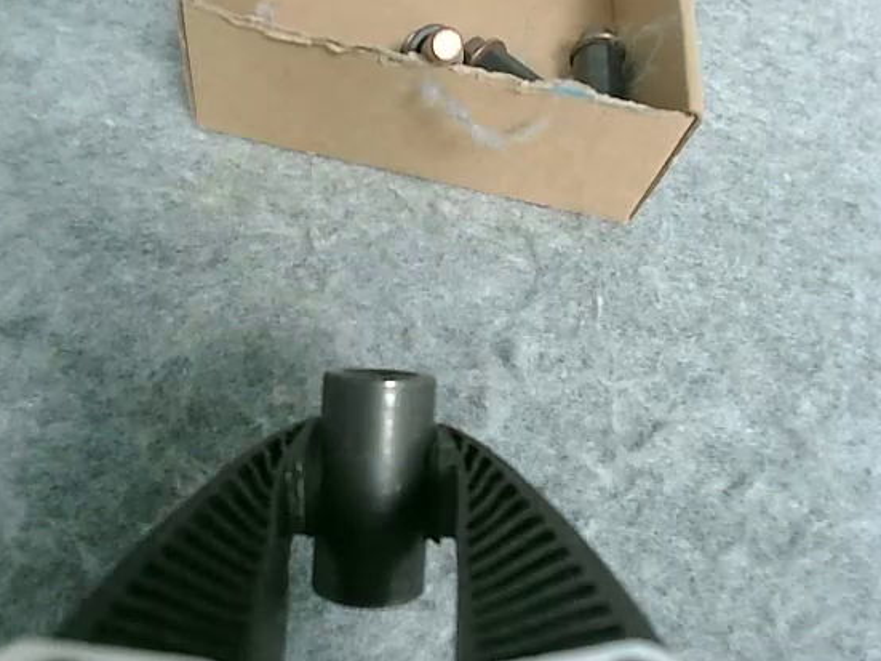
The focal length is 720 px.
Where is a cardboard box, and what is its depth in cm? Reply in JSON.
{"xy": [301, 8], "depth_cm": 27.6}
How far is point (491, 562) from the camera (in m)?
0.094
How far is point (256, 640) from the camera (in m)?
0.083
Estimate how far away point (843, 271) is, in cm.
25.1
